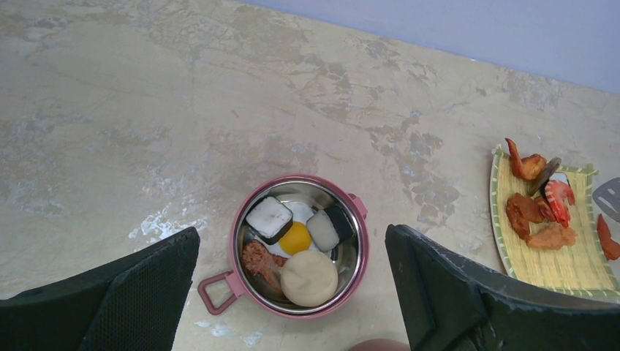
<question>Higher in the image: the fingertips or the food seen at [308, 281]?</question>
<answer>the fingertips</answer>
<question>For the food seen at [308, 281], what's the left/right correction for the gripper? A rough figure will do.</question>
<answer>2 mm right</answer>
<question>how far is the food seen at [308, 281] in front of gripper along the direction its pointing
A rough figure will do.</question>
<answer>roughly 48 mm</answer>
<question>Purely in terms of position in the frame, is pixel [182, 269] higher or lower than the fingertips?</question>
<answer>lower</answer>
